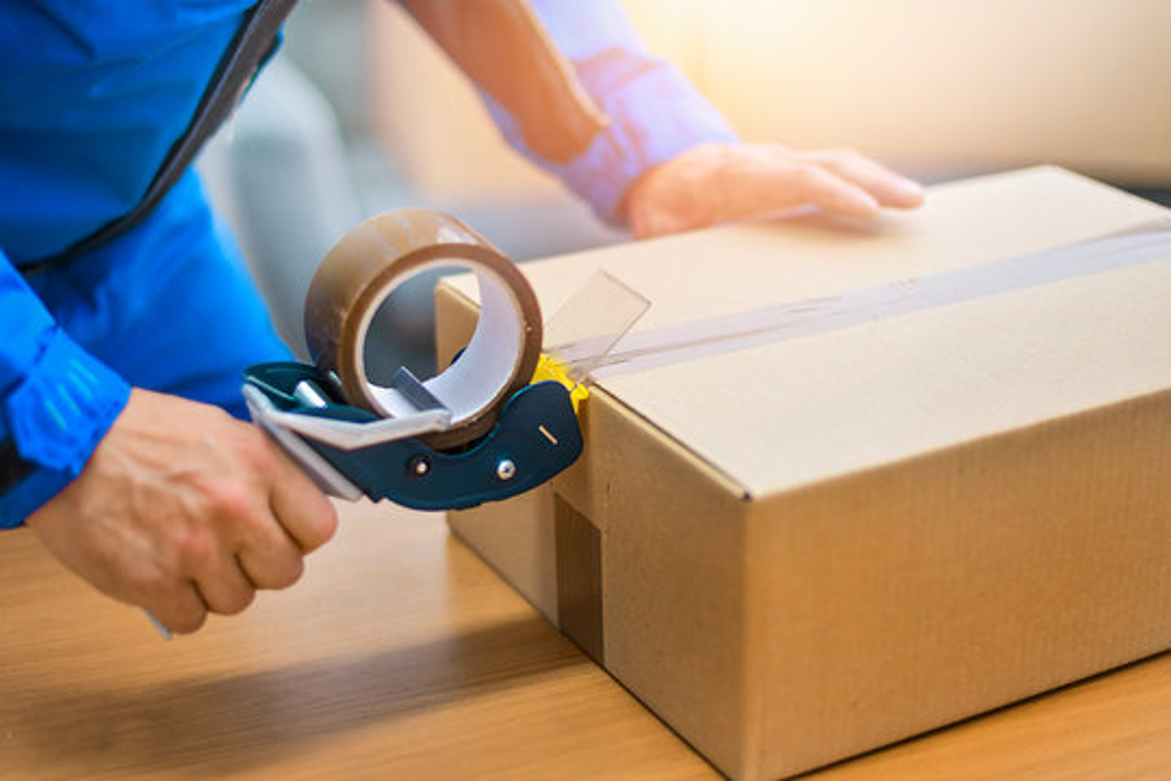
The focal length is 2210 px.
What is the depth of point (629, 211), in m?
1.357
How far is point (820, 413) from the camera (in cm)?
94.2
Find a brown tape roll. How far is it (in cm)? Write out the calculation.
Position in the image: (393, 267)
Endpoints: (326, 257), (530, 380)
Size in the image = sqrt((530 - 326)**2 + (380 - 257)**2) = 238 px
Actual size ~ 10.1 cm
Depth = focal length * actual size / size in the image = 2210 * 10.1 / 238 = 93.8 cm
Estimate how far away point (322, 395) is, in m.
0.952
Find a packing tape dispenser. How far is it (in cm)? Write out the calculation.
Position in the image: (443, 413)
Endpoints: (248, 369), (582, 387)
Size in the image = sqrt((582 - 248)**2 + (387 - 369)**2) = 334 px
Actual size ~ 14.3 cm
Depth = focal length * actual size / size in the image = 2210 * 14.3 / 334 = 94.6 cm
